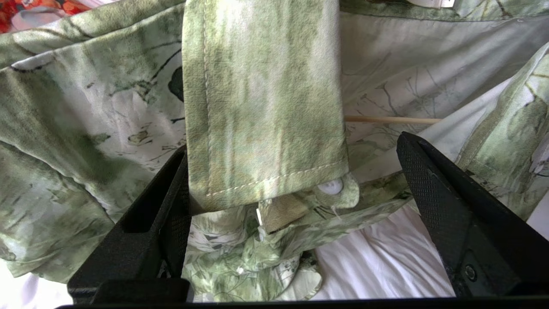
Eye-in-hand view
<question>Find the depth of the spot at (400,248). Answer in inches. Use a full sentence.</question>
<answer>From the viewpoint of this photo, the spot at (400,248) is 27.2 in away.</answer>
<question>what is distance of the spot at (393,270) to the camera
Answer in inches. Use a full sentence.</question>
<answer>The z-distance from the camera to the spot at (393,270) is 25.7 in.</answer>
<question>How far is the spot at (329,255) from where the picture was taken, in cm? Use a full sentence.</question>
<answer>The estimated depth of the spot at (329,255) from the camera is 63.7 cm.</answer>
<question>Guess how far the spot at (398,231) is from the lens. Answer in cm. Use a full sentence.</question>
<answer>Looking through the camera, the spot at (398,231) is about 72.0 cm away.</answer>
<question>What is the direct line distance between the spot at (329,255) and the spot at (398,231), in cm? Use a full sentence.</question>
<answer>The direct distance between the spot at (329,255) and the spot at (398,231) works out to 21.8 cm.</answer>
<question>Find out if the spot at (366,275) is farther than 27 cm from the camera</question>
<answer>yes</answer>
